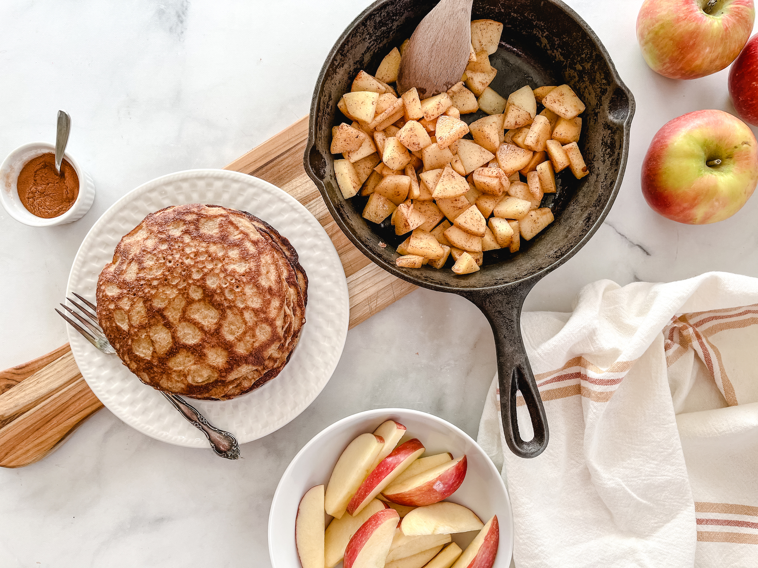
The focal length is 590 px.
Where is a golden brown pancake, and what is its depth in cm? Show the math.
Position in the image: (203, 301)
Opposite edges: (97, 288), (303, 313)
Apparent size = sqrt((303 - 97)^2 + (313 - 288)^2) = 208 px
True size: about 14.5 cm
Distance from the camera = focal length * true size / apparent size = 590 * 14.5 / 208 = 41.1 cm
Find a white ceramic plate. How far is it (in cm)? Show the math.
Position in the image: (314, 331)
Opposite edges: (207, 447), (223, 169)
Apparent size = sqrt((223 - 207)^2 + (447 - 169)^2) = 278 px
True size: about 21.9 cm
Distance from the camera = focal length * true size / apparent size = 590 * 21.9 / 278 = 46.5 cm
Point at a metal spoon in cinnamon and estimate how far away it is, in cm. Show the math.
Position in the image: (61, 138)
Opposite edges: (58, 176), (64, 110)
Apparent size = sqrt((64 - 58)^2 + (176 - 110)^2) = 66 px
True size: about 5.3 cm
Distance from the camera = focal length * true size / apparent size = 590 * 5.3 / 66 = 47.4 cm
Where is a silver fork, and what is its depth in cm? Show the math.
Position in the image: (186, 410)
Opposite edges: (61, 304), (239, 457)
Apparent size = sqrt((239 - 61)^2 + (457 - 304)^2) = 235 px
True size: about 18.3 cm
Distance from the camera = focal length * true size / apparent size = 590 * 18.3 / 235 = 45.9 cm
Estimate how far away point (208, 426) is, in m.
0.463
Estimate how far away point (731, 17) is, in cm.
46.2
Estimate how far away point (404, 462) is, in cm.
47.1
